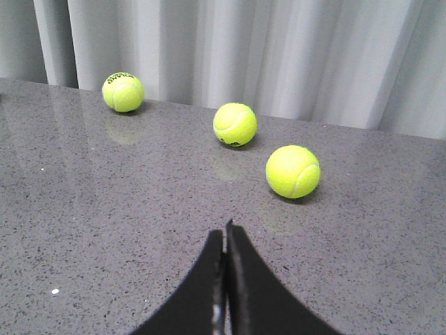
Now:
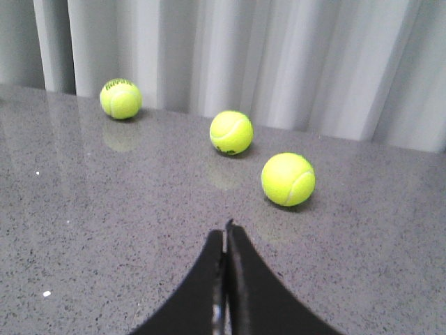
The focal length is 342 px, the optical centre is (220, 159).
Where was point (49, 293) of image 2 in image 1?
[58, 291]
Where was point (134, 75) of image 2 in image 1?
[136, 68]
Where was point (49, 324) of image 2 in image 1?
[59, 322]
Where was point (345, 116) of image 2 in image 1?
[351, 105]
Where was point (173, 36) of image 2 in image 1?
[175, 26]
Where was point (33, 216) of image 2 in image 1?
[39, 213]
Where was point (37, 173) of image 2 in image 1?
[42, 169]
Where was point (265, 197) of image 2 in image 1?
[270, 190]
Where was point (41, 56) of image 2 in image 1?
[42, 50]
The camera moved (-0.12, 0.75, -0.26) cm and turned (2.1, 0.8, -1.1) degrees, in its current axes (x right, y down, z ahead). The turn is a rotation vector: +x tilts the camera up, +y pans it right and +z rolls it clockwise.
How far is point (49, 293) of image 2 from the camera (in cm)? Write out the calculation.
Match in image 1: (58, 291)
Lens distortion: small
Without the rotation = (58, 291) rotated by (-2.1, -0.8, 1.1) degrees = (47, 303)
Shift in y = 303 − 293 = 10 px
Pixels from centre = 303 − 159 = 144 px
Depth = (focal length × move down − pixels from centre × move ahead) / shift = (342 × 0.75 − 144 × (-0.26)) / 10 = (256.5 − (-37.44)) / 10 = 293.94 / 10 = 29.4 cm
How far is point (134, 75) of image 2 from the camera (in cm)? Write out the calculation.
Match in image 1: (136, 68)
Lens distortion: small
Without the rotation = (136, 68) rotated by (-2.1, -0.8, 1.1) degrees = (133, 79)
Shift in y = 79 − 75 = 4 px, too small to triangulate
Estimated depth ≈ 65.7 cm
